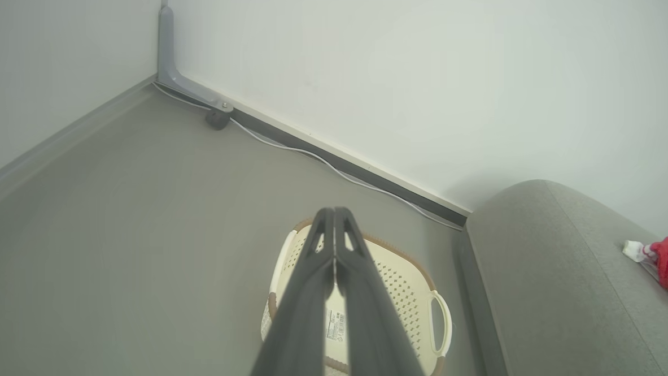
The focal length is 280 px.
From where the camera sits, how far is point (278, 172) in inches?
31.70

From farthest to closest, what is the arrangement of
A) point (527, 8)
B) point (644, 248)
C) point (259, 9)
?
point (259, 9) > point (527, 8) > point (644, 248)

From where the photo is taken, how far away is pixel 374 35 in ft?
2.175

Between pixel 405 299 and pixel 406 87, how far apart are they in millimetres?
529

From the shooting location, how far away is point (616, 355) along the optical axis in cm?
36.6

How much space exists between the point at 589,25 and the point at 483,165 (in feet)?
1.358

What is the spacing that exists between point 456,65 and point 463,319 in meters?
0.652

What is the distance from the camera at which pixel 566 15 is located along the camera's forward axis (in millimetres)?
560

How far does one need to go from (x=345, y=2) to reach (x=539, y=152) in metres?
0.679

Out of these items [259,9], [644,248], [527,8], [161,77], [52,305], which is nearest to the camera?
[52,305]

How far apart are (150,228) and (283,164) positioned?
1.300ft

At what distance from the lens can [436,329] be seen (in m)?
0.489

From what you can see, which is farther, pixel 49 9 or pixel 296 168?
pixel 296 168

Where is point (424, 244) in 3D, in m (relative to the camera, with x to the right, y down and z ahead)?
(0.285, 0.177, 0.854)

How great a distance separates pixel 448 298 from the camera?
73.4cm

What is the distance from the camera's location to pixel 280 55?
733 mm

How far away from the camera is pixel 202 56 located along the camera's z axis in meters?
0.766

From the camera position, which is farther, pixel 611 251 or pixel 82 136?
pixel 82 136

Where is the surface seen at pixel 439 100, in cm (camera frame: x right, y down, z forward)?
(28.6, -23.5, 73.9)

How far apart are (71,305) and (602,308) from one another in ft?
2.789

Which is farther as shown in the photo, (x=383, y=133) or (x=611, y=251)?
(x=383, y=133)

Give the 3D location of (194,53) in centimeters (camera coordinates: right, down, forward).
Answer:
(-38.4, -37.1, 76.6)

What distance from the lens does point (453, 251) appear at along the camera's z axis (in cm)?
89.0
